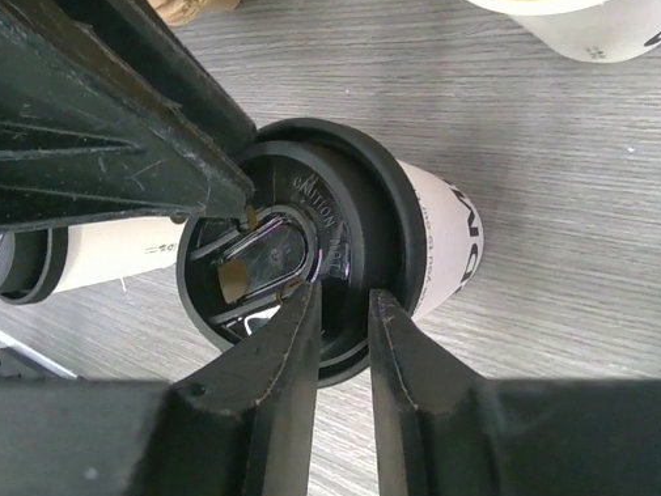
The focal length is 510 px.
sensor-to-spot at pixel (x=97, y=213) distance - 13.9 cm.
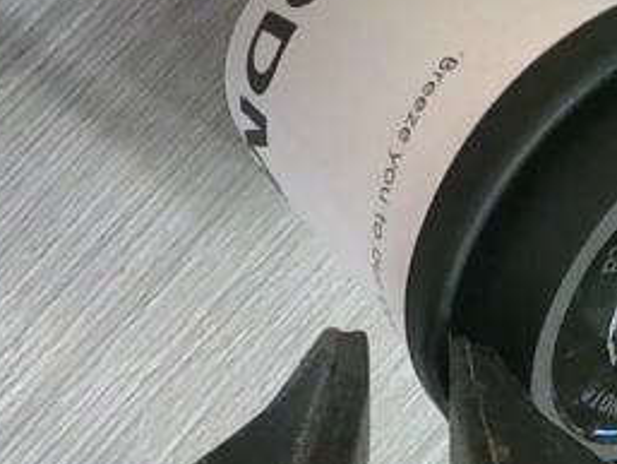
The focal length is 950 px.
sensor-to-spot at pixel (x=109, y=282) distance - 24.4 cm.
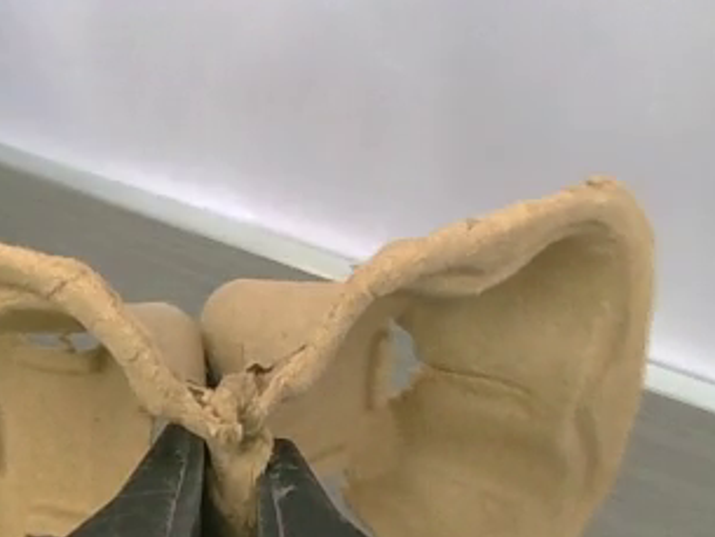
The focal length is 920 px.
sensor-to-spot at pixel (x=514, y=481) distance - 18.2 cm.
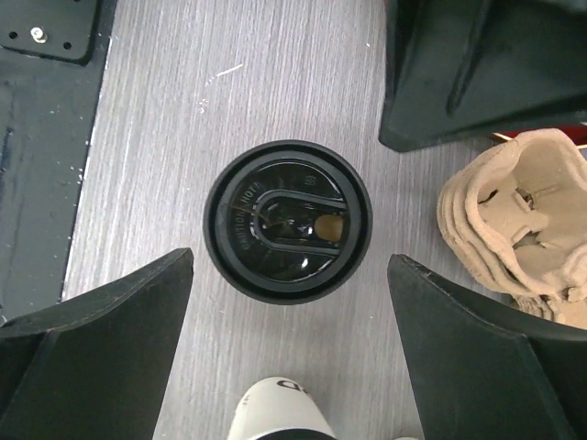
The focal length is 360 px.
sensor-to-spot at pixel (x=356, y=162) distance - 31.4 cm.
